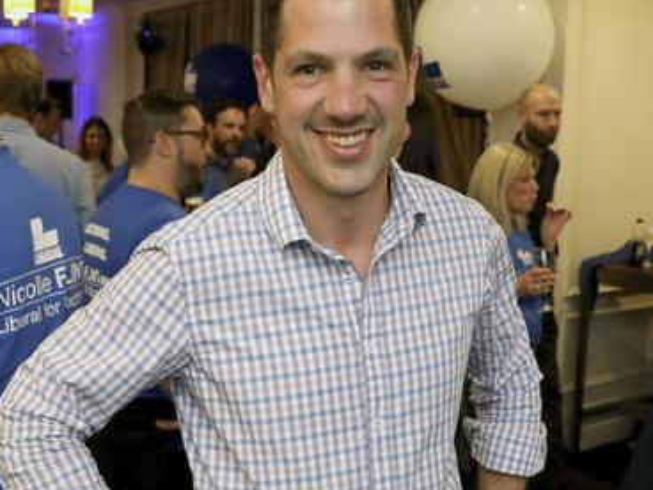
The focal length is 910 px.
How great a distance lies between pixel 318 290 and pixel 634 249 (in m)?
3.60

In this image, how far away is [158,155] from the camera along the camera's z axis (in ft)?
8.16

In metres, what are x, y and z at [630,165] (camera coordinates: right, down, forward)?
(1.45, -0.37, 4.50)

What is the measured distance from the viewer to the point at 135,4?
9.18m

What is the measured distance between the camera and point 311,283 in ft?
3.46

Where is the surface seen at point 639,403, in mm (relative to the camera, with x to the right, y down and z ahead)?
(1516, 776, 4525)

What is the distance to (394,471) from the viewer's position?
1.07m

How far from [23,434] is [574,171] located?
3.58 m

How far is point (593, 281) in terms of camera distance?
4.25m

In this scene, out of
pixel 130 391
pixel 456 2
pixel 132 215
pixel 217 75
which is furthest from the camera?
pixel 217 75

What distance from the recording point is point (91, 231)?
2428 mm

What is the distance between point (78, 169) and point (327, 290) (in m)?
2.09

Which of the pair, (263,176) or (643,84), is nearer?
(263,176)

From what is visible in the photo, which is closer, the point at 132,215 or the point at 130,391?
the point at 130,391

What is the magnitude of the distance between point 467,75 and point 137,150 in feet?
5.50

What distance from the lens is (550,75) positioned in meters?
4.13

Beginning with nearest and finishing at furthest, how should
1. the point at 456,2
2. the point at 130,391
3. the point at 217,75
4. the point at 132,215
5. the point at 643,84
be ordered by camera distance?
the point at 130,391 → the point at 132,215 → the point at 456,2 → the point at 643,84 → the point at 217,75

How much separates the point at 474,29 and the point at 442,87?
296 mm

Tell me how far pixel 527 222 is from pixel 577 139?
2.78ft

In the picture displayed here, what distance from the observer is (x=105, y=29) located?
9.76m

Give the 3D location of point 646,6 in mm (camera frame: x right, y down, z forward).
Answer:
(1478, -1103, 4418)

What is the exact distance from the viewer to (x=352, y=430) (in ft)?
3.44

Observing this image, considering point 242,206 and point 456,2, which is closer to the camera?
point 242,206
